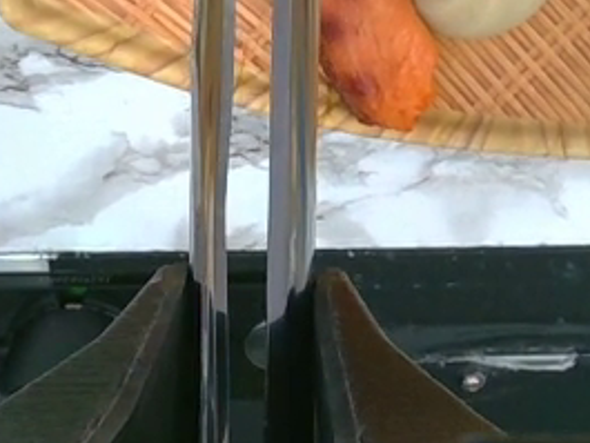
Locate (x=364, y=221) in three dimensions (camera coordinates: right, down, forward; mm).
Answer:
(30, 0, 384)

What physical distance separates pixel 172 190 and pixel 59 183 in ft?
0.158

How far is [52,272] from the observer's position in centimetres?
39.1

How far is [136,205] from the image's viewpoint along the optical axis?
1.235ft

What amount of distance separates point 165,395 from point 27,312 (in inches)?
11.87

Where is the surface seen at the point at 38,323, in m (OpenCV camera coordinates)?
(-0.108, 0.043, 0.371)

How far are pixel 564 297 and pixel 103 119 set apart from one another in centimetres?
22.5

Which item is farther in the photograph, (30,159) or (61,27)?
(30,159)

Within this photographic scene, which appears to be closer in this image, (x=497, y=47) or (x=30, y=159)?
(x=497, y=47)

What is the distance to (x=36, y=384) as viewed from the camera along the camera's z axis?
0.312 feet

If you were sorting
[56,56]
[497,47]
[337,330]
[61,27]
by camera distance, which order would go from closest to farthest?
[337,330] → [61,27] → [497,47] → [56,56]

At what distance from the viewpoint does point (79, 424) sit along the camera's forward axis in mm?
83

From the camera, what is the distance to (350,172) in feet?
1.213

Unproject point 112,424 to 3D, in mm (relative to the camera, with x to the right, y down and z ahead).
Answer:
(-17, 19, 82)

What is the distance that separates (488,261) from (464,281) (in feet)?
0.049

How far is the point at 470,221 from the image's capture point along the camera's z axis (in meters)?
0.385

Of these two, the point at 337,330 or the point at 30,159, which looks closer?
the point at 337,330

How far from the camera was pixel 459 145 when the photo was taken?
0.307 metres

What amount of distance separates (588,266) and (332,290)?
11.83 inches

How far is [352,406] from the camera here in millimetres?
88

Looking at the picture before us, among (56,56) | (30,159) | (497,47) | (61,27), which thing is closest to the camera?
(61,27)

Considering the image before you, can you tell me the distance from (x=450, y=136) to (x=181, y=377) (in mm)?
215

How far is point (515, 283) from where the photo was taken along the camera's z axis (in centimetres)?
40.5
